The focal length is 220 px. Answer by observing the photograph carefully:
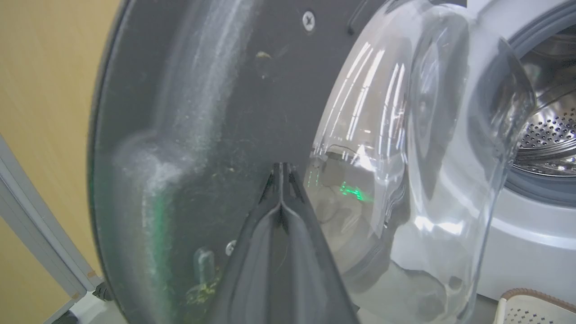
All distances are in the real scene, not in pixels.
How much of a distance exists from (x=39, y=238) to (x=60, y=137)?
0.23 m

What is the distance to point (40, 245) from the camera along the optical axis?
0.44 metres

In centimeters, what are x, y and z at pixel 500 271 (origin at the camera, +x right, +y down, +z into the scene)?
(47.8, 25.6, 45.9)

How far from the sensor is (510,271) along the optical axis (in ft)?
1.46

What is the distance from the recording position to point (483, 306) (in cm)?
48.6

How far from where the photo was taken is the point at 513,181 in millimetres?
392

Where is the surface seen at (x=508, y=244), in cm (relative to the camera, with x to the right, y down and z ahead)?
(46.0, 18.2, 42.6)

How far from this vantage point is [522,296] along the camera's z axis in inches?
15.01

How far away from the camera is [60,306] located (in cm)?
48.2

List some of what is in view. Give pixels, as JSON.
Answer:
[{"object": "washing machine door", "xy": [216, 89]}]

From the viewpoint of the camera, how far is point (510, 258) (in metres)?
0.43

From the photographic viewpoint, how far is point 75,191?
0.45 meters
